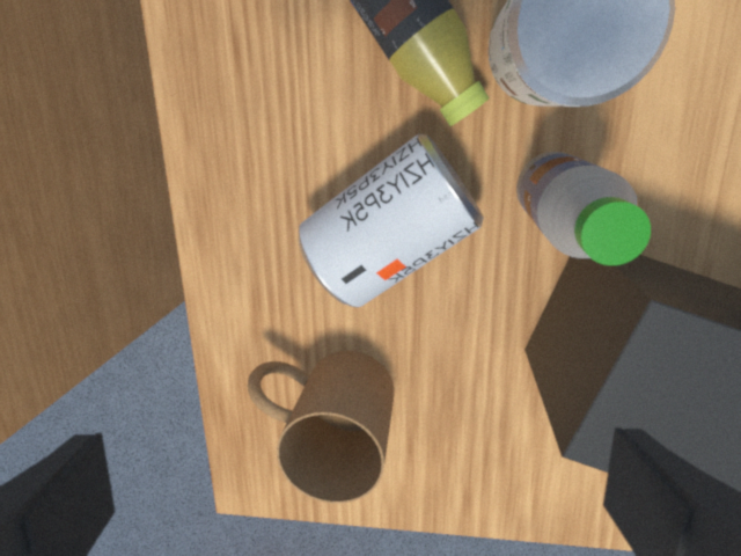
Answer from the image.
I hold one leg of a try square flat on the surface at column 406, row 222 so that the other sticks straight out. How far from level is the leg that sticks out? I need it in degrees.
Approximately 88°.
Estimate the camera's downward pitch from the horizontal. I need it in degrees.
Approximately 69°.
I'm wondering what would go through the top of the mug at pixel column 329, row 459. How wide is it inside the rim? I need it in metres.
Approximately 0.074 metres.
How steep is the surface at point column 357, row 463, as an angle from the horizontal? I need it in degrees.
Approximately 90°.
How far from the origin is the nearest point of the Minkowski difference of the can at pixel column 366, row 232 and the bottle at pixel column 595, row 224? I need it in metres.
Approximately 0.028 metres.
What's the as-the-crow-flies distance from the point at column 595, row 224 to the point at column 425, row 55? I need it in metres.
Approximately 0.147 metres.
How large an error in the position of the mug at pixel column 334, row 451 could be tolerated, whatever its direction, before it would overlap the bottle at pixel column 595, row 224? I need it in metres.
Approximately 0.170 metres.
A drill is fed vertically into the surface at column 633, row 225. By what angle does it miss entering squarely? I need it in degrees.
Approximately 0°.
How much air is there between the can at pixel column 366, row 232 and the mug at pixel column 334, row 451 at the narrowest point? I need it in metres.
Approximately 0.060 metres.
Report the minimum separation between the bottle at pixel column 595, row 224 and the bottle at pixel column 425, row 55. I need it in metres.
Approximately 0.054 metres.
